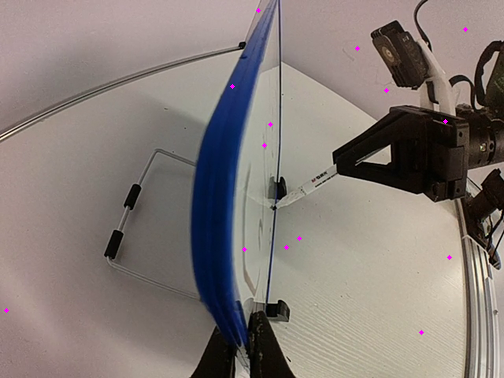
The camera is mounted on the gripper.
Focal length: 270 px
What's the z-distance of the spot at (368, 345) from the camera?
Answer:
roughly 9.4 inches
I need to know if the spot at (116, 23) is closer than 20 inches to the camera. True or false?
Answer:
true
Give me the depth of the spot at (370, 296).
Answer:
roughly 11.2 inches
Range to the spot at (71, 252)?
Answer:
roughly 8.5 inches
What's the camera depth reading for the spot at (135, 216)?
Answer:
roughly 10.5 inches
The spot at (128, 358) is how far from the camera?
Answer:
roughly 6.9 inches
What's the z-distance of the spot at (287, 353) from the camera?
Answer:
roughly 8.4 inches
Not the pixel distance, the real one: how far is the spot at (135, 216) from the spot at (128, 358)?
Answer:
roughly 5.7 inches
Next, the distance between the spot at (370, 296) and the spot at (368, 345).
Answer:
roughly 2.5 inches
